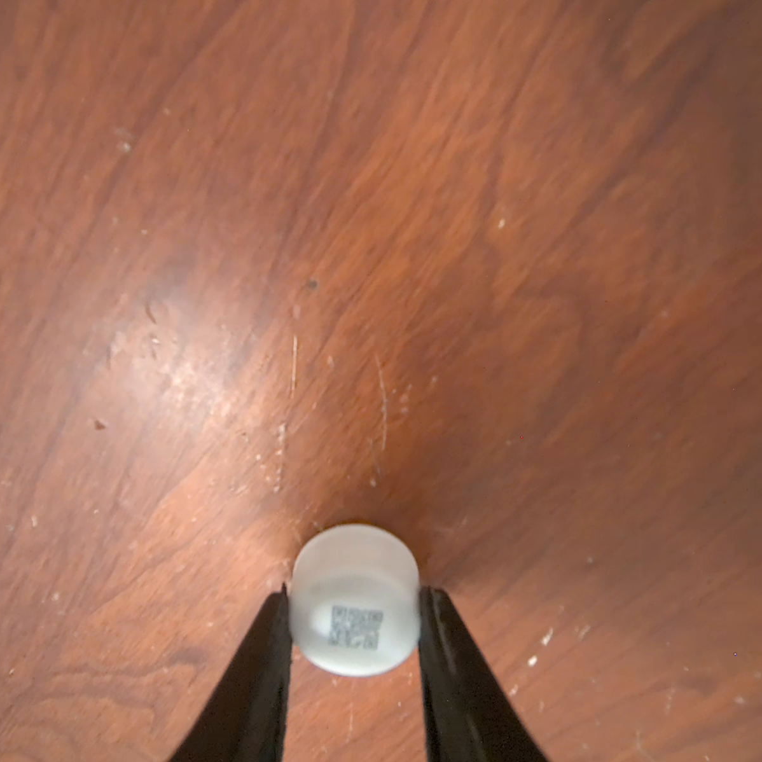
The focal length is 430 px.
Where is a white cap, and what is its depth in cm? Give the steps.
Location: (353, 595)
Edge pixels: (290, 600), (417, 600)
Span in the image = 417 - 290 = 127 px
Actual span ≈ 2.6 cm
Distance from the camera = focal length · actual span / span in the image = 430 · 2.6 / 127 = 8.8 cm
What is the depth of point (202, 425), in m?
0.091
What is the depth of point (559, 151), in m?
0.072
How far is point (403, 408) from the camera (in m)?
0.088
